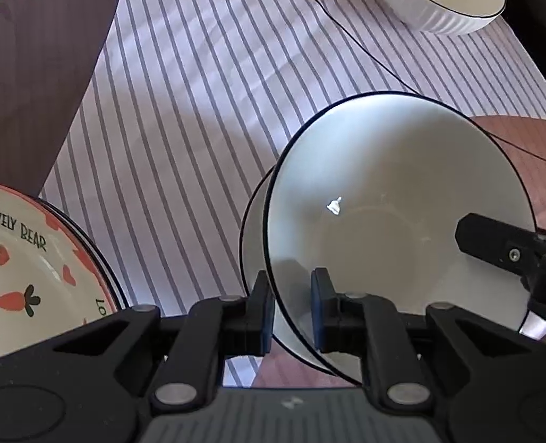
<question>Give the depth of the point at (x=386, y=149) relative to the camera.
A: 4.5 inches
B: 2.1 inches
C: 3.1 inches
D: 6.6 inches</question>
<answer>D</answer>
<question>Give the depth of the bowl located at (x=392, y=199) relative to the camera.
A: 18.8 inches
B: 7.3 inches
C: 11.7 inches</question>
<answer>B</answer>
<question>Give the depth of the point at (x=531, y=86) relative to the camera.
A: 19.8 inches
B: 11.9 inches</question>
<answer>B</answer>
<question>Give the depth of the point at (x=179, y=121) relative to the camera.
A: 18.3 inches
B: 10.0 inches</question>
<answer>B</answer>
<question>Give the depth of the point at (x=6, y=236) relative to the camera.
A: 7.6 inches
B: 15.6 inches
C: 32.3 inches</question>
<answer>A</answer>
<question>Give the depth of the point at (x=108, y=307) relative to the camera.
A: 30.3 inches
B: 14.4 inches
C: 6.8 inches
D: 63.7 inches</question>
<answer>C</answer>
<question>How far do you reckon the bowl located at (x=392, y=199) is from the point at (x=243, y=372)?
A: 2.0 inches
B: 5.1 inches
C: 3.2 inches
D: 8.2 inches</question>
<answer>B</answer>
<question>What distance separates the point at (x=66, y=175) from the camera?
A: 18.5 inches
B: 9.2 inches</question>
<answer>B</answer>
